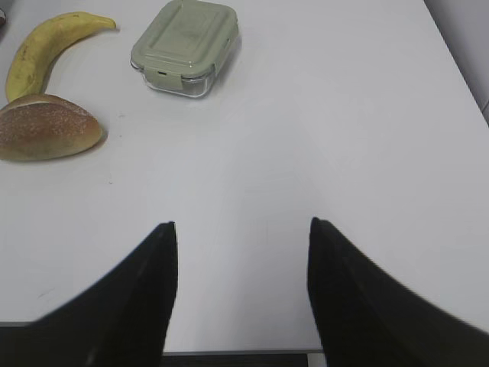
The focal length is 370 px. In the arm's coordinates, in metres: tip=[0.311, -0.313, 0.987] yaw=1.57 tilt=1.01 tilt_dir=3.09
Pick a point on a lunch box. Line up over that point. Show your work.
Lunch box: pixel (185, 46)
Going straight down, the gripper lands at: (219, 351)
Error right in the image ≈ -0.046 m
Error up in the image ≈ 0.317 m
Image right, in the arm's axes = (cos(yaw), sin(yaw)) = (cos(1.57), sin(1.57)) = (0.001, 1.000)
Image up, in the arm's axes = (-sin(yaw), cos(yaw)) = (-1.000, 0.001)
Move = error right × image right + error up × image up = -0.046 × (0.001, 1.000) + 0.317 × (-1.000, 0.001) = (-0.317, -0.046) m
New position = tip + move = (0.311, -0.313) + (-0.317, -0.046) = (-0.006, -0.359) m
Length of the move = √((-0.317)² + (-0.046)²) = 0.320 m
Lined up before the move (within 0.02 m)? 0.320 ≥ 0.02, so no
